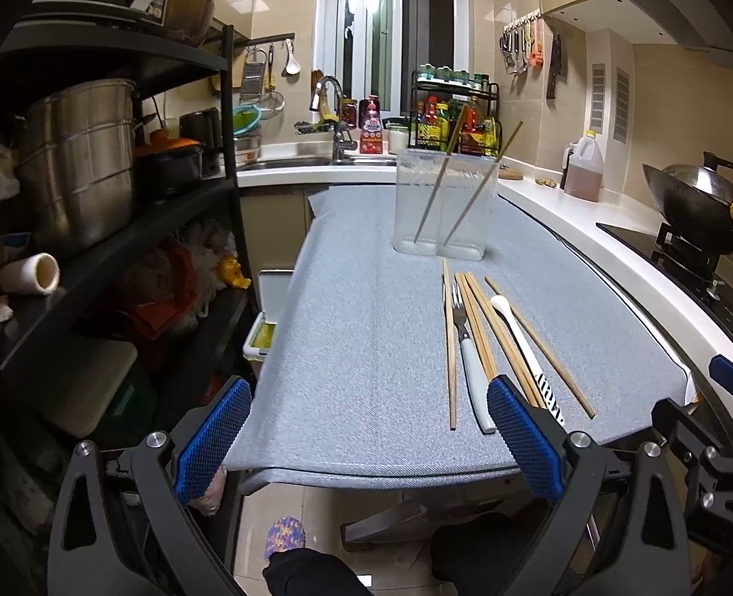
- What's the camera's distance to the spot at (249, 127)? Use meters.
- Approximately 1.032 meters
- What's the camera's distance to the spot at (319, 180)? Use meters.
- Approximately 0.823 meters
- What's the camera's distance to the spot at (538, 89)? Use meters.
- Approximately 0.750 meters
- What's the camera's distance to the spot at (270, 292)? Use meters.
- Approximately 1.007 meters
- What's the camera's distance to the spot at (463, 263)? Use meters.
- Approximately 0.424 meters
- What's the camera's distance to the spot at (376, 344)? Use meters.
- Approximately 0.274 meters
